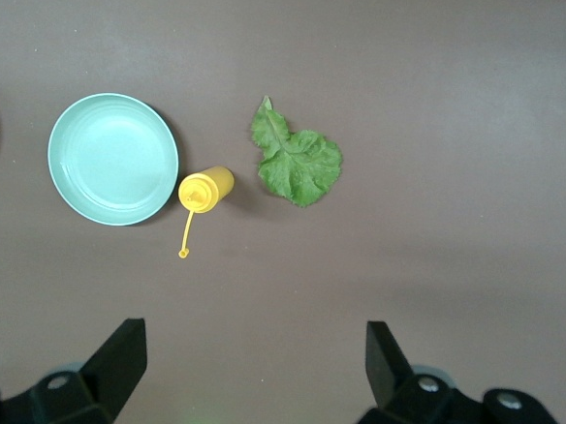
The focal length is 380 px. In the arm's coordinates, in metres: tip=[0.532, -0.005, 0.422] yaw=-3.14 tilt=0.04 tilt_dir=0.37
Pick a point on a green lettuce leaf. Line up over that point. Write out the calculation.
Green lettuce leaf: pixel (299, 165)
Going straight down, the gripper lands at: (284, 197)
Offset right in the picture ~ 0.023 m
Offset up in the picture ~ 0.049 m
Picture right, in the arm's axes = (cos(yaw), sin(yaw)) = (cos(-3.14), sin(-3.14)) = (-1.000, -0.002)
Picture up, in the arm's axes = (-sin(yaw), cos(yaw)) = (0.002, -1.000)
Move = offset right * picture right + offset up * picture up = 0.023 * (-1.000, -0.002) + 0.049 * (0.002, -1.000) = (-0.023, -0.049) m
Target = tip + move = (0.532, -0.005) + (-0.023, -0.049) = (0.509, -0.054) m
Length of the move = sqrt((-0.023)**2 + (-0.049)**2) = 0.054 m
Already lined up (within 0.02 m)? 0.054 >= 0.02, so no
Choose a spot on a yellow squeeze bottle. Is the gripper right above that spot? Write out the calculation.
Yellow squeeze bottle: pixel (203, 189)
Going straight down, the gripper lands at: (284, 197)
Offset right in the picture ~ -0.090 m
Offset up in the picture ~ 0.030 m
Picture right, in the arm's axes = (cos(yaw), sin(yaw)) = (cos(-3.14), sin(-3.14)) = (-1.000, -0.002)
Picture up, in the arm's axes = (-sin(yaw), cos(yaw)) = (0.002, -1.000)
Move = offset right * picture right + offset up * picture up = -0.090 * (-1.000, -0.002) + 0.030 * (0.002, -1.000) = (0.090, -0.030) m
Target = tip + move = (0.532, -0.005) + (0.090, -0.030) = (0.622, -0.035) m
Length of the move = sqrt(0.090**2 + (-0.030)**2) = 0.095 m
Lined up (within 0.02 m)? 0.095 >= 0.02, so no
